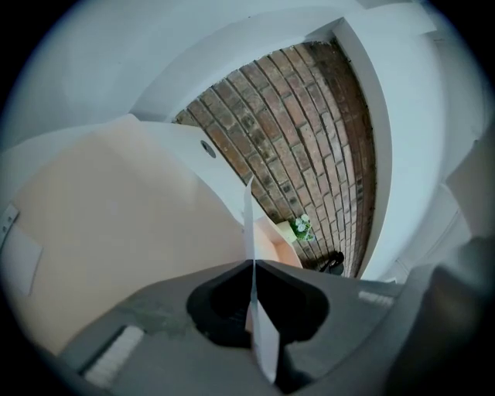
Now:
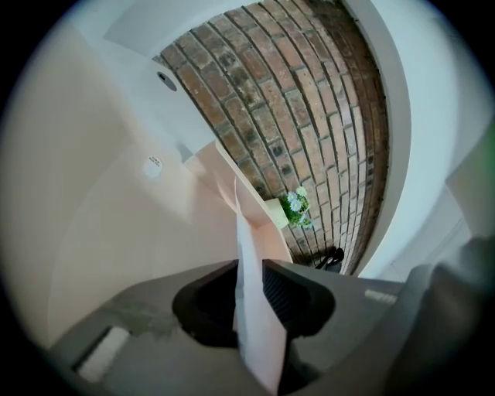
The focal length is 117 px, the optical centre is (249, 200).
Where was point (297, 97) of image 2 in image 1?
[300, 149]
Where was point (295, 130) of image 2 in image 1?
[298, 173]
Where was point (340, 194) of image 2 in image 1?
[335, 211]
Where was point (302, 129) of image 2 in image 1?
[304, 172]
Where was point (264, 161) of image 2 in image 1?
[277, 196]
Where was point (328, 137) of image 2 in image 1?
[323, 173]
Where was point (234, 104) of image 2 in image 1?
[255, 159]
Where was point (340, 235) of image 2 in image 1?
[339, 241]
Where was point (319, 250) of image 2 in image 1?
[322, 255]
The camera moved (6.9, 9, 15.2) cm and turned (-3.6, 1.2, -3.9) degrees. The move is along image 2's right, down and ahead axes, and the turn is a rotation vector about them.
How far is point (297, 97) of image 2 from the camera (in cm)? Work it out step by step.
In image 1: (300, 149)
Lens distortion: too large to triangulate
Estimated depth ≈ 26.8 cm
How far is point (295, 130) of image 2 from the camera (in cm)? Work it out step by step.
In image 1: (298, 173)
Lens distortion: too large to triangulate
Estimated depth ≈ 32.6 cm
